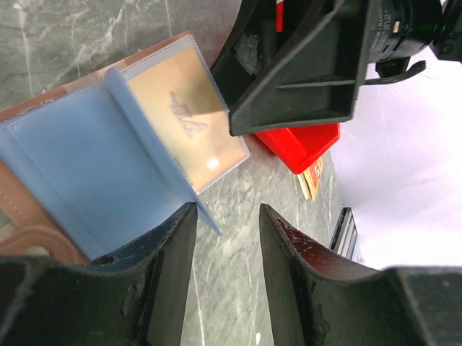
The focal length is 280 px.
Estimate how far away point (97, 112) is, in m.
0.152
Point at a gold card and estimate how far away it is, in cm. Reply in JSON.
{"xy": [175, 94], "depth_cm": 18.3}
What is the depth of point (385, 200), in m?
0.631
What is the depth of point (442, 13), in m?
0.206
